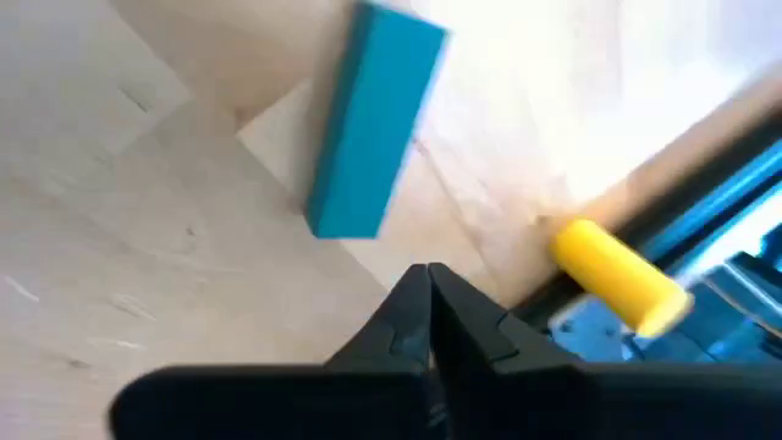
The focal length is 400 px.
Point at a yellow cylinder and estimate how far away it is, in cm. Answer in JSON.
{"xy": [616, 280], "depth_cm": 19.0}
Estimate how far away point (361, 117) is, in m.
0.120
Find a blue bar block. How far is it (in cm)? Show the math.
Position in the image: (373, 116)
Opposite edges: (328, 114), (411, 139)
Apparent size = √((411 − 328)² + (139 − 114)²) = 87 px
Actual size ≈ 2.8 cm
Depth = focal length × actual size ÷ apparent size = 400 × 2.8 ÷ 87 = 12.9 cm
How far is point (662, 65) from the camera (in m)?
0.179
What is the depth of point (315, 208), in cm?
13.9
